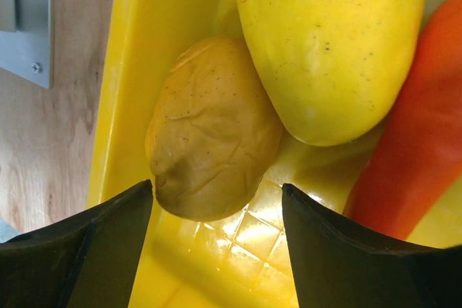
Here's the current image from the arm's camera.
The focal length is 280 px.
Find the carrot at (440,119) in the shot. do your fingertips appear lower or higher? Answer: lower
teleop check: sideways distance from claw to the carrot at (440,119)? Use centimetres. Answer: right 7.8
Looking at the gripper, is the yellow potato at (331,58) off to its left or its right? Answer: right
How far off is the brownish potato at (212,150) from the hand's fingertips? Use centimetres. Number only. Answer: 3.8
